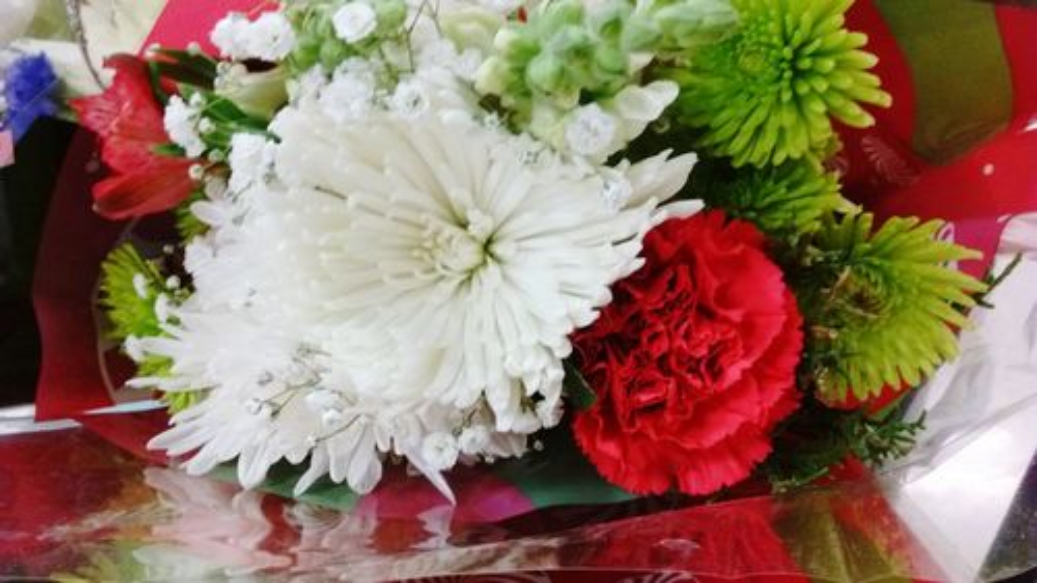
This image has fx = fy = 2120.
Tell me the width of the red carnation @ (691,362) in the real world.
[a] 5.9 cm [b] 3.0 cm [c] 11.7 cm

a

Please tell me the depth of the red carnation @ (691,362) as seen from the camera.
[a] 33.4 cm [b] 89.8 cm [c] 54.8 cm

c

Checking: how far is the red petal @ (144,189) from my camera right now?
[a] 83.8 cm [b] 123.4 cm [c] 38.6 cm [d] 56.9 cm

d

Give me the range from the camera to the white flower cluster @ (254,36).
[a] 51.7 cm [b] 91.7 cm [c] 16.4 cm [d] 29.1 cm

a

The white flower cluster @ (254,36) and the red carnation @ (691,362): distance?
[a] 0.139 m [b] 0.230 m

a

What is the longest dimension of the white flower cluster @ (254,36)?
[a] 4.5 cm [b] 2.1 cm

b

